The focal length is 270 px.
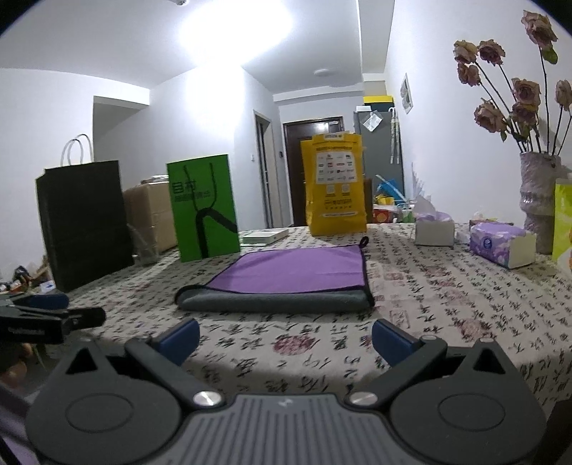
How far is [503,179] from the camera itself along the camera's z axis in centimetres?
72.3

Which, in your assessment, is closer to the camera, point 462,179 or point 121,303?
point 121,303

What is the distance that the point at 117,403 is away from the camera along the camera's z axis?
0.150 feet

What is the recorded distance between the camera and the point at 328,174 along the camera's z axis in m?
0.739

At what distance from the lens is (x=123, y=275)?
2.008ft

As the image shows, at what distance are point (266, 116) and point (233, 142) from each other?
4.758 ft

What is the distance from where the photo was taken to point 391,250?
58.5cm

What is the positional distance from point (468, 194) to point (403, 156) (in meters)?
2.000

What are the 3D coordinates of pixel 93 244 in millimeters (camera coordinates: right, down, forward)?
(-528, -35, 583)

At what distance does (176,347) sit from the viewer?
103mm

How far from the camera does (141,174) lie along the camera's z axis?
3.329 metres

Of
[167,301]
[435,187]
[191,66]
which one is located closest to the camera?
[167,301]

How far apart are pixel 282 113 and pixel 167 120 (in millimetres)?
2447

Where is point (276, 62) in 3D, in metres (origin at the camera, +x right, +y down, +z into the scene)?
(-0.169, -2.783, 3.042)

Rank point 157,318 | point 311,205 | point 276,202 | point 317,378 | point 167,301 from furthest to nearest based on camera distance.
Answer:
point 276,202
point 311,205
point 167,301
point 157,318
point 317,378

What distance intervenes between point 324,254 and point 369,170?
2.908 meters

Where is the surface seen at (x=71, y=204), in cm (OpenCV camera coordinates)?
(-55.9, -13.8, 50.8)

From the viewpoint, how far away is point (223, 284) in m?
0.474

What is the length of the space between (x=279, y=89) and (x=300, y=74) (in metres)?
0.715

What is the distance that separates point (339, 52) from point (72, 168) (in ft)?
11.995

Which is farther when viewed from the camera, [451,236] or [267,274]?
[451,236]

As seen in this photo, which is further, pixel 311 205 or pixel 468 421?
pixel 311 205

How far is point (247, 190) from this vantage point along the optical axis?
341.0 centimetres
